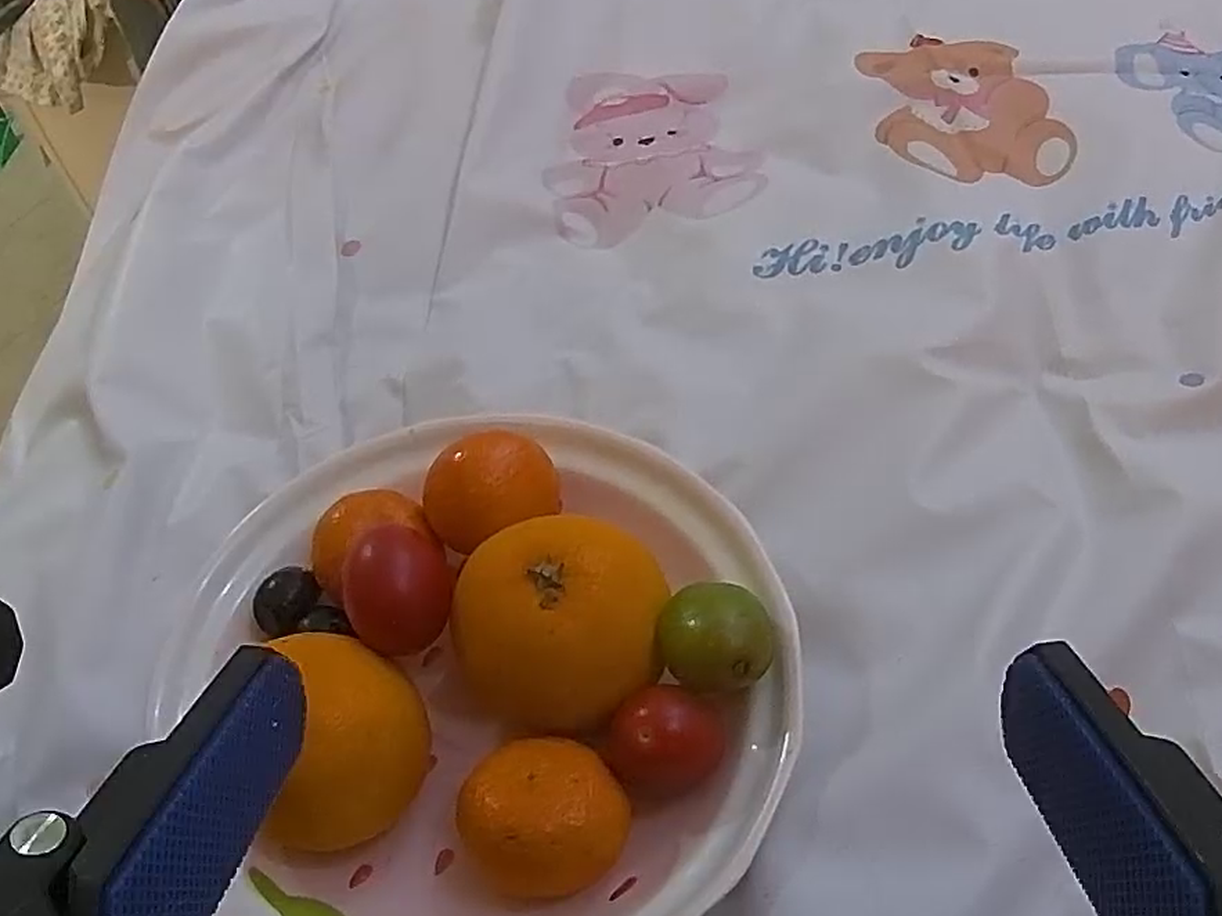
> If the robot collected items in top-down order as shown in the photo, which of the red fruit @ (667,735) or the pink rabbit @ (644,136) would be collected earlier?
the pink rabbit
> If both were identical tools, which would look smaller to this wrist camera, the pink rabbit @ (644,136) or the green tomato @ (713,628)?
the pink rabbit
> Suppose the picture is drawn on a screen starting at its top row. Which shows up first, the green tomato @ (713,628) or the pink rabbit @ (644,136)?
the pink rabbit
